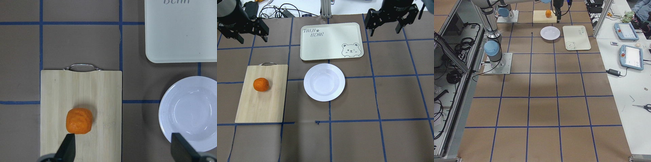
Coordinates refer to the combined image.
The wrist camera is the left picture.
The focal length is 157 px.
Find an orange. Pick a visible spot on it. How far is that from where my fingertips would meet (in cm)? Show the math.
Where the fingertips would meet: at (121, 137), depth ≈ 16.0 cm
Orange: at (79, 121), depth ≈ 40.3 cm
Forward = object depth - fingertip depth = 40.3 - 16.0 = 24.3 cm
Right of the fingertips ≈ -9.0 cm
Down from the fingertips ≈ 4.4 cm
Straight-line distance = sqrt(forward^2 + right^2 + down^2) = sqrt(24.3^2 + (-9.0)^2 + 4.4^2) = 26.3 cm
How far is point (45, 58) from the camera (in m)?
0.478
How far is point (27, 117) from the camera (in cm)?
48.1
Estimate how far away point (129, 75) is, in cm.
48.1
